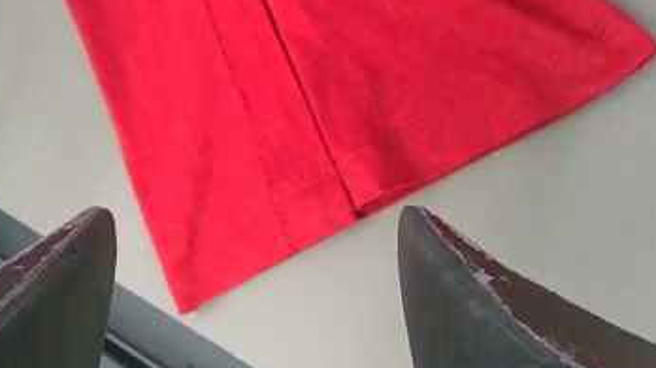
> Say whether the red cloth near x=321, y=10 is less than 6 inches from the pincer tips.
No.
